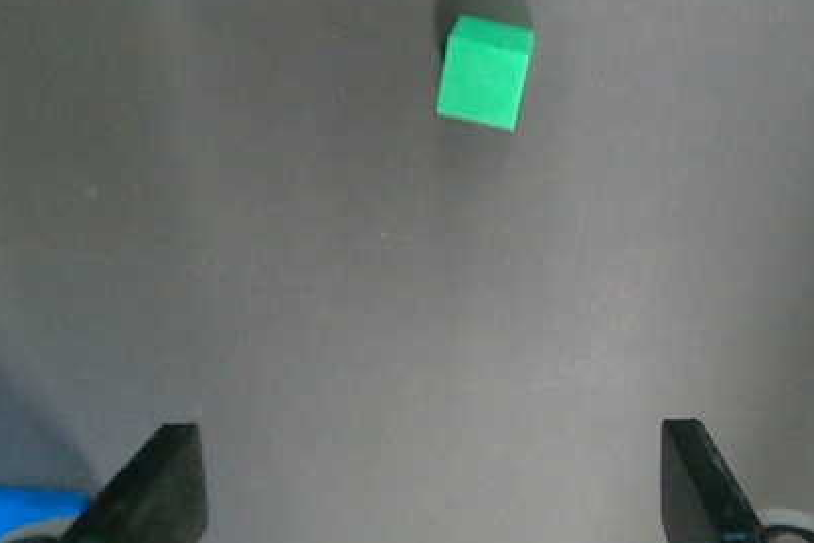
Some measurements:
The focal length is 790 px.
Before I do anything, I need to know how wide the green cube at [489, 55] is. Close to 3.6 centimetres.
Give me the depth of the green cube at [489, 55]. 33.2 centimetres.
